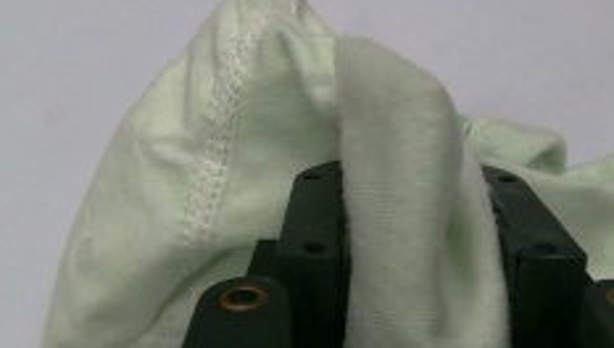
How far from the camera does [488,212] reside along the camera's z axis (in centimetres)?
8.9

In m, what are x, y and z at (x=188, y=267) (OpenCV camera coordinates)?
(-0.025, 0.020, 0.125)

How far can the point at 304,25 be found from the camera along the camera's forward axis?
130 millimetres

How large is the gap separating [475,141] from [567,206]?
32mm

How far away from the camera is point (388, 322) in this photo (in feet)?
0.25

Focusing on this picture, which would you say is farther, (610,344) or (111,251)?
(111,251)

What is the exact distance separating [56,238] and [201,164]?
0.09 meters

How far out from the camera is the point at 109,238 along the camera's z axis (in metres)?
0.13

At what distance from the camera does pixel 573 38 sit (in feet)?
0.67

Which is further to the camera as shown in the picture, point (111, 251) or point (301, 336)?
point (111, 251)

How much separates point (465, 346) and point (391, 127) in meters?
0.03

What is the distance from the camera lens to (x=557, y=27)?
0.21m

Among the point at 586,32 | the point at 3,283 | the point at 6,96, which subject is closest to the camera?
the point at 3,283

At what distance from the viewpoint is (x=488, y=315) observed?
0.253 feet

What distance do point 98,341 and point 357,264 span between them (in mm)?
79

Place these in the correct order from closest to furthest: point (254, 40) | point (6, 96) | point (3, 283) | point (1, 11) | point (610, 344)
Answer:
point (610, 344) < point (254, 40) < point (3, 283) < point (6, 96) < point (1, 11)

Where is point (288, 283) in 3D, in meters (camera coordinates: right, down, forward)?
(-0.002, 0.015, 0.080)

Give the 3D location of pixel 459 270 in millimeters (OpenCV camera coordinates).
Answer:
(23, 14, 83)

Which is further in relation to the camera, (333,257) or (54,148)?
(54,148)

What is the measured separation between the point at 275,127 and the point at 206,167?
0.02 meters

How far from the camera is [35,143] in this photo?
21.4 centimetres

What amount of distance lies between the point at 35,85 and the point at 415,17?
0.486 feet

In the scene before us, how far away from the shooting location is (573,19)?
210 mm
